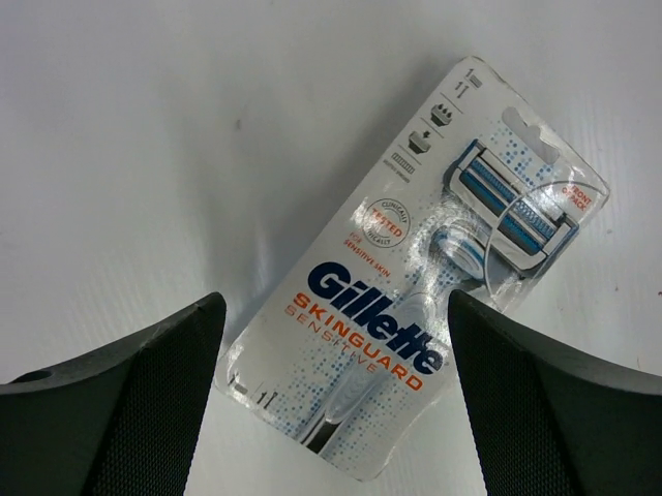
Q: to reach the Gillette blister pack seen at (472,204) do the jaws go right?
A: yes
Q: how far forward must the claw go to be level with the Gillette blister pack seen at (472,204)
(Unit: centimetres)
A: 6.3cm
